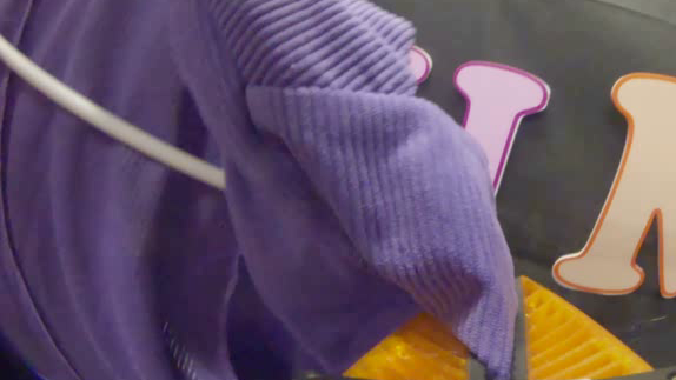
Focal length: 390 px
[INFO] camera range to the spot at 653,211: 294mm.
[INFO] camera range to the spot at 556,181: 368mm.
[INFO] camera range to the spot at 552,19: 352mm.
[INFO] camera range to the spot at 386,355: 101mm.
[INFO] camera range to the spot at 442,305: 108mm.
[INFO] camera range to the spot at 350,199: 110mm.
